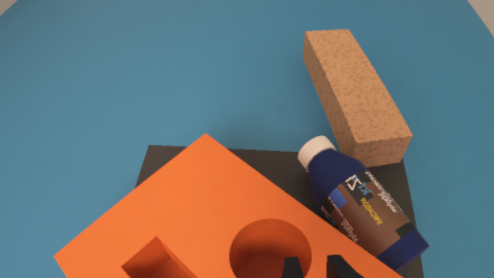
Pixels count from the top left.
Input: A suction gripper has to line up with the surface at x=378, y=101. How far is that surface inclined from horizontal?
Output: 0°.
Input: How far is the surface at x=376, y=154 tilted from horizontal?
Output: 90°.
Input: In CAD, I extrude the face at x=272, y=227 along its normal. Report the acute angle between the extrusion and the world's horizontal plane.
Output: 0°.
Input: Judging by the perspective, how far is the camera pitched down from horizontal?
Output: 50°.
